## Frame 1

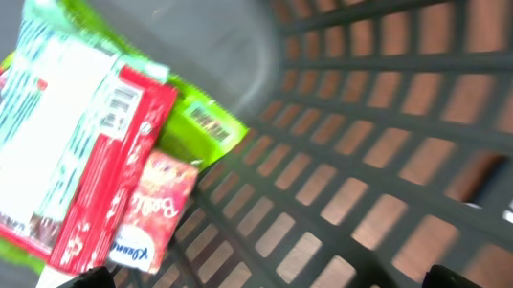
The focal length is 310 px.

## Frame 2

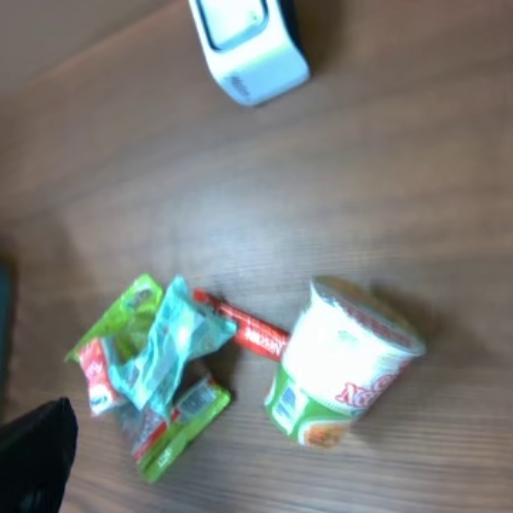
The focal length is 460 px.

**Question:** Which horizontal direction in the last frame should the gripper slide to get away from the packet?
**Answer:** right

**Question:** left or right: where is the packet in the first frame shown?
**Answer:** left

